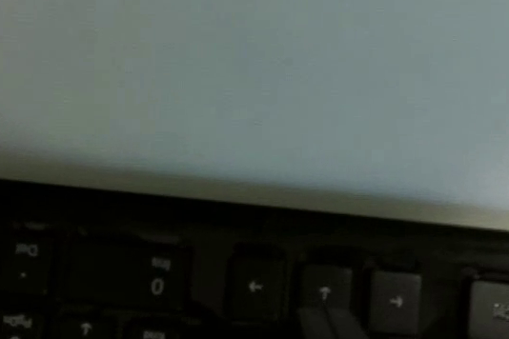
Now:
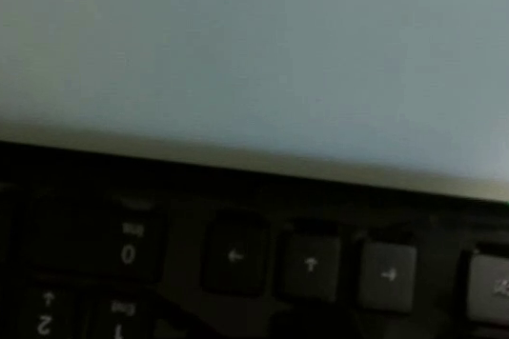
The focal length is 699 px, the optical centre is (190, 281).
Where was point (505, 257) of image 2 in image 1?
[504, 282]
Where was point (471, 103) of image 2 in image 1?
[471, 136]
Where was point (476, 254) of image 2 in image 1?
[476, 280]
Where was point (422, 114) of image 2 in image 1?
[426, 148]
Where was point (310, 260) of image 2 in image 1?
[324, 289]
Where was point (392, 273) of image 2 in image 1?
[399, 300]
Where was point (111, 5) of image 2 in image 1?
[134, 51]
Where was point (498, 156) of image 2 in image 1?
[496, 185]
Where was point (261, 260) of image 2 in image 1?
[279, 290]
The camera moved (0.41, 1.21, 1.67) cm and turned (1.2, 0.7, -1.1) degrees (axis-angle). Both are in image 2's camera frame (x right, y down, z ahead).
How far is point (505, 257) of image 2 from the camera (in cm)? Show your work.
In image 1: (504, 282)
Lens distortion: small
Corrected for the turn = (504, 282) rotated by (-1.2, -0.7, 1.1) degrees = (494, 303)
Parallax in y = 303 - 257 = 46 px
Pixels from centre = 303 - 281 = 22 px
Depth = (focal length * move down - pixels from centre * move ahead) / parallax = (699 * 1.21 - 22 * 1.67) / 46 = (845.79 - 36.74) / 46 = 809.05 / 46 = 17.6 cm
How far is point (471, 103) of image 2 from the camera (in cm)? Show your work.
In image 1: (471, 136)
Lens distortion: small
Corrected for the turn = (471, 136) rotated by (-1.2, -0.7, 1.1) degrees = (463, 157)
Parallax in y = 157 - 103 = 54 px
Pixels from centre = 157 - 281 = -124 px
Depth = (focal length * move down - pixels from centre * move ahead) / parallax = (699 * 1.21 - (-124) * 1.67) / 54 = (845.79 - (-207.08)) / 54 = 1052.87 / 54 = 19.5 cm
